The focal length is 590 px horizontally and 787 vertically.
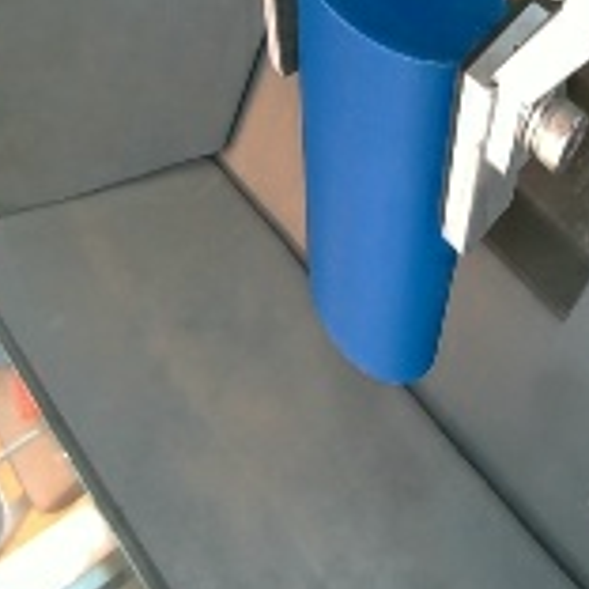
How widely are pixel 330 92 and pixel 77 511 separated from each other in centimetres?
46.3

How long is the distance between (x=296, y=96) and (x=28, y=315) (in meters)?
0.262

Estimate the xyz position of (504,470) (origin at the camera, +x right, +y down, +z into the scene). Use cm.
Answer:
(15.6, 9.8, 43.2)

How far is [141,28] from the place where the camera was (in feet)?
1.564

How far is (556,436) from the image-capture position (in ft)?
1.329

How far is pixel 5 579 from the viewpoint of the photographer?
0.478 metres

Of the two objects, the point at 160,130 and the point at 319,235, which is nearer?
the point at 319,235

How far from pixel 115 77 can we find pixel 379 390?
11.41 inches

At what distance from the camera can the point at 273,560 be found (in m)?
0.436

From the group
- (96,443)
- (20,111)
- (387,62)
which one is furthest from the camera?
(20,111)

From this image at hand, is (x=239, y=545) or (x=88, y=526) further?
(x=88, y=526)

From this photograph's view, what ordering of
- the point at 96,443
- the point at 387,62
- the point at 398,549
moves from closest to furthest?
the point at 387,62, the point at 398,549, the point at 96,443

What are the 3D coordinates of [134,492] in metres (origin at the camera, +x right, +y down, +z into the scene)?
(-0.118, 0.110, 0.463)

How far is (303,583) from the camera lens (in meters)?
0.429

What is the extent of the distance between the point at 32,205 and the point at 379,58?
514 millimetres

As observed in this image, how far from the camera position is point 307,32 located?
12.1cm

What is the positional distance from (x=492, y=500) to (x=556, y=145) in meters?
0.368

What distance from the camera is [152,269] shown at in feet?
1.688

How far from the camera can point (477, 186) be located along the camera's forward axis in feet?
0.374

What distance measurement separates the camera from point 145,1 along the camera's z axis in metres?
0.467

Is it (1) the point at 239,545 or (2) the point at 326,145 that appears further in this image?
(1) the point at 239,545

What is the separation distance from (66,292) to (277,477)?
0.218 meters

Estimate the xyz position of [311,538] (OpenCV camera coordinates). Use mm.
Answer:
(14, 131, 437)
